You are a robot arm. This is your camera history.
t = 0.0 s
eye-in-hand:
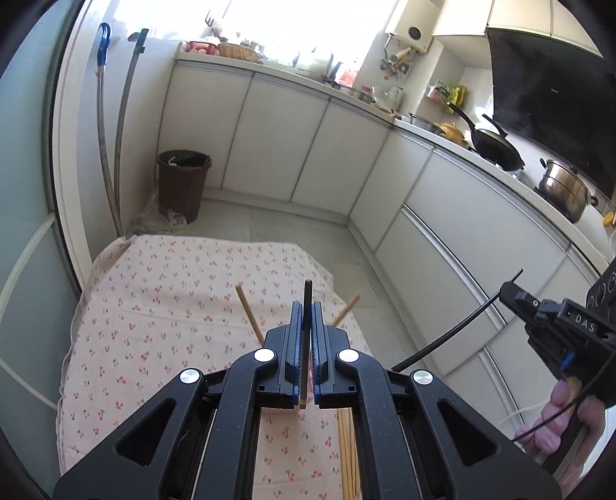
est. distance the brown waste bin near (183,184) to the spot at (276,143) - 52 cm
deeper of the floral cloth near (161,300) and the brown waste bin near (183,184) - the brown waste bin
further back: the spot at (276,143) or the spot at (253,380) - the spot at (276,143)
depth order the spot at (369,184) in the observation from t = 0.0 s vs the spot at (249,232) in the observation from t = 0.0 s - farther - the spot at (369,184) in the observation from t = 0.0 s
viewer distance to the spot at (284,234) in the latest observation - 124 cm
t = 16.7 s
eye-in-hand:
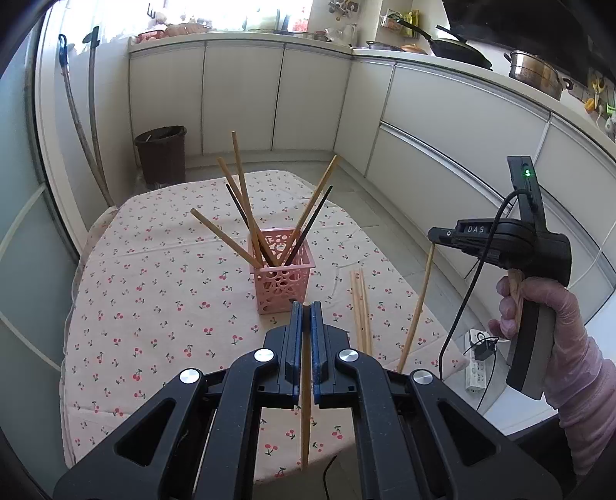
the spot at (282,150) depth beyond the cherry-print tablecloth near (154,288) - 99 cm
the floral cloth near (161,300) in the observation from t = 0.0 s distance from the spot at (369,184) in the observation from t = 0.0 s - 124 cm
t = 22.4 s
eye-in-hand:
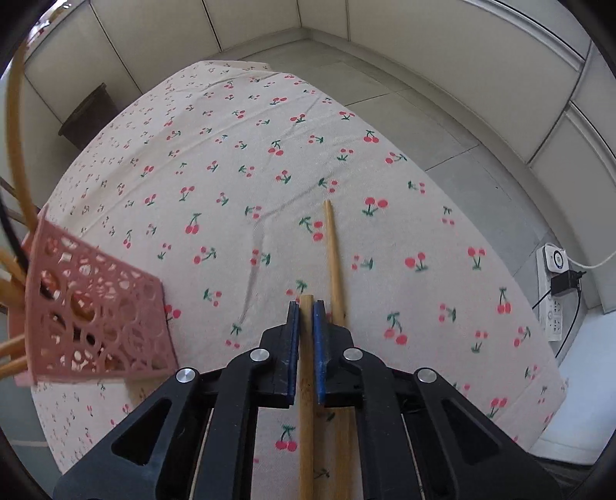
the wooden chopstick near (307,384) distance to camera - 11 cm
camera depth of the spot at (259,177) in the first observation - 122 cm
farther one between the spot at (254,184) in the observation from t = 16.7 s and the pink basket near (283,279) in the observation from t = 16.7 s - the spot at (254,184) in the observation from t = 16.7 s
